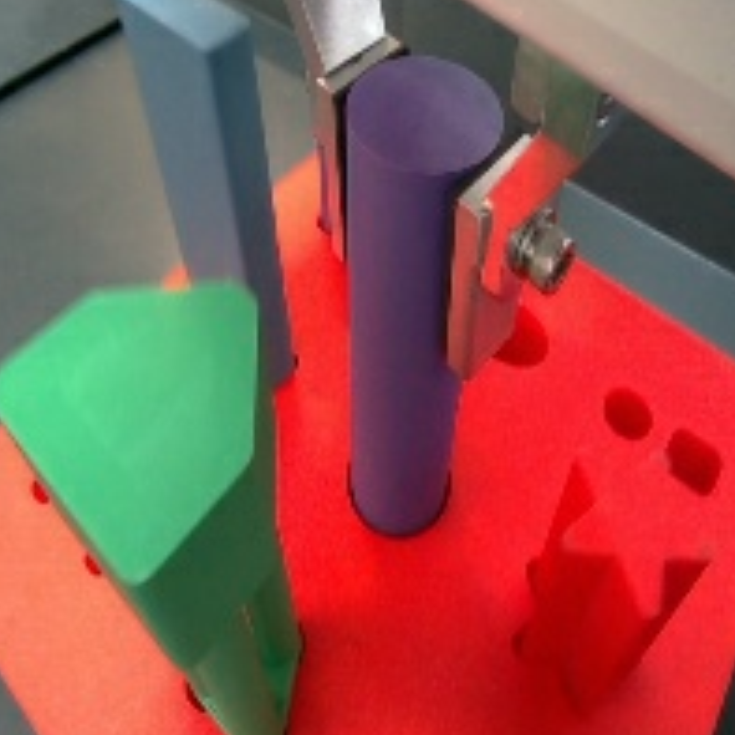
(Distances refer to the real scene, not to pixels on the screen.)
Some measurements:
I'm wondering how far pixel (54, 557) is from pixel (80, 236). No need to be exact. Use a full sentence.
The real-world distance between pixel (80, 236) and pixel (54, 557) is approximately 200 mm.

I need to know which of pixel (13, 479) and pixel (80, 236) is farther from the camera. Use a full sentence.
Seen from the camera, of pixel (13, 479) and pixel (80, 236) the further one is pixel (80, 236).

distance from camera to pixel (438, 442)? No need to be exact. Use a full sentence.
Along the camera's viewing axis, pixel (438, 442) is 173 mm out.

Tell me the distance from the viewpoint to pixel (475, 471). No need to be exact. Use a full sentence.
Seen from the camera, pixel (475, 471) lies at a depth of 199 mm.

